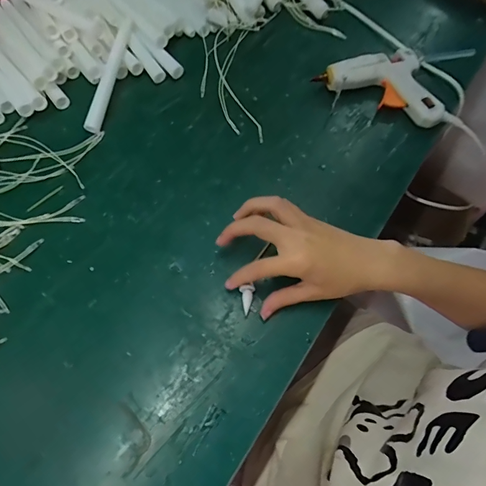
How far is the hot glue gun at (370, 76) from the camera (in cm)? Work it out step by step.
Opposite edges: (329, 64), (445, 111)
Actual size: about 15.0 cm
Size in pixels = sqrt((445 - 329)^2 + (111 - 64)^2) = 125 px
Focal length: about 360 px
Depth = focal length * actual size / size in pixels = 360 * 15.0 / 125 = 43.2 cm
